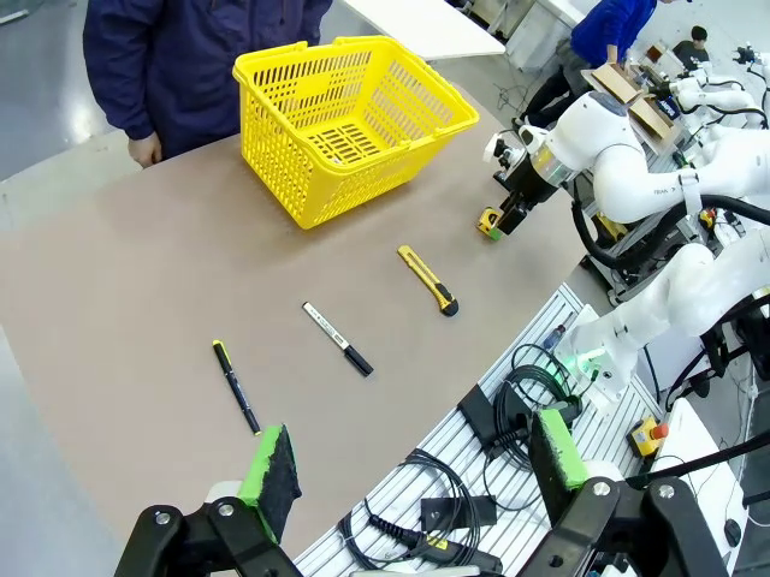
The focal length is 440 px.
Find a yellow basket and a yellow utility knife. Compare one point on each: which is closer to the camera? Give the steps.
Yellow basket: pixel (345, 117), depth ~ 83.8 cm
Yellow utility knife: pixel (448, 303), depth ~ 71.3 cm
Depths: 71.3 < 83.8
Answer: yellow utility knife
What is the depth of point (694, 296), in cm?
64.4
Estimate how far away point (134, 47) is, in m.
0.571
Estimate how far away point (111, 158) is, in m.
1.573
